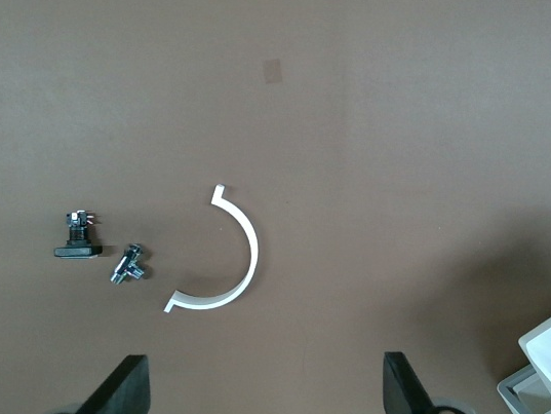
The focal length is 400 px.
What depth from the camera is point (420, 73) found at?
20.49 inches

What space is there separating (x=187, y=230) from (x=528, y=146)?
1.601ft

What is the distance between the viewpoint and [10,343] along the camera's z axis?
59.6 centimetres

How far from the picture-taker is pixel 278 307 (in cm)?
57.6

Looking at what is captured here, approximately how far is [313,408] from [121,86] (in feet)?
1.767

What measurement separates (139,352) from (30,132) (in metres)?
0.345

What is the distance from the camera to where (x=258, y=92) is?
531 millimetres

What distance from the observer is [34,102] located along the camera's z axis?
542mm

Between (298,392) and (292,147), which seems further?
(298,392)

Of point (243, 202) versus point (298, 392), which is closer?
point (243, 202)

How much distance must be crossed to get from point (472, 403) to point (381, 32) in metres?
0.560

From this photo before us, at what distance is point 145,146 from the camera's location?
547 mm

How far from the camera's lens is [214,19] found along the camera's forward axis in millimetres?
519

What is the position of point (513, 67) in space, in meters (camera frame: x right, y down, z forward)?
(0.318, -0.187, 0.515)

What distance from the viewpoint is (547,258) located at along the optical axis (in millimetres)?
553

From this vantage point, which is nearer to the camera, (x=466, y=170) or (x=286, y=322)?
(x=466, y=170)

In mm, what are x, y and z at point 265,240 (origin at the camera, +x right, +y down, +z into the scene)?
(-14, 48, 562)

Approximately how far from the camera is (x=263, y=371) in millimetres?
592

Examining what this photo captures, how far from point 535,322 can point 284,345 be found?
1.230 ft

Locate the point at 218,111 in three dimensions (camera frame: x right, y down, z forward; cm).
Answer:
(-7.6, -12.7, 53.7)

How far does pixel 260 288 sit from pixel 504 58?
17.99 inches
